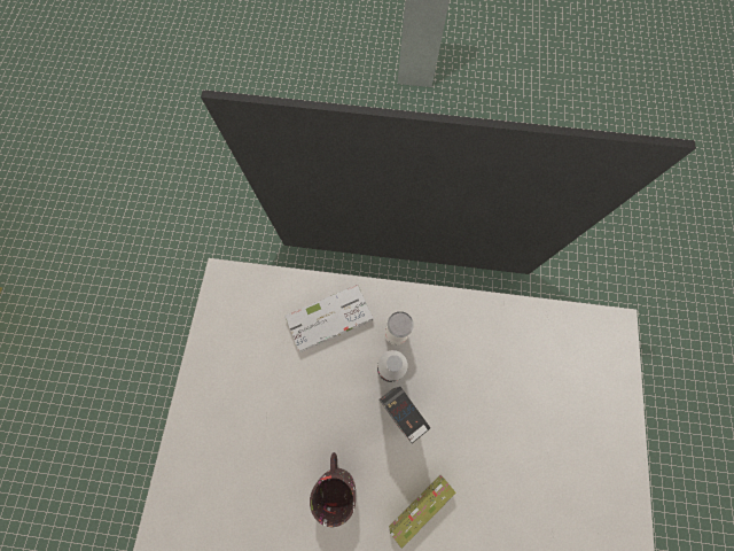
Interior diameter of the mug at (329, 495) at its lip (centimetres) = 7.6
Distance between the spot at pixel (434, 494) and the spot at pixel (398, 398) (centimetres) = 25.3
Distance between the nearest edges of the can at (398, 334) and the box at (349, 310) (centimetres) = 3.5
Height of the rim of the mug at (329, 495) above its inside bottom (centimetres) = 9.7
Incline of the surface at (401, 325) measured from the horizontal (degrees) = 0
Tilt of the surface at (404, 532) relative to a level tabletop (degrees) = 1
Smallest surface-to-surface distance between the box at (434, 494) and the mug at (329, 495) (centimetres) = 8.6
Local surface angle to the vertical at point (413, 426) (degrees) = 90
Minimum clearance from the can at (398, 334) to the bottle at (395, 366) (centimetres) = 2.5
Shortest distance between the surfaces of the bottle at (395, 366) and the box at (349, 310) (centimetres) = 8.7
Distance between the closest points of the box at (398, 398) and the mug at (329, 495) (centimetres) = 13.2
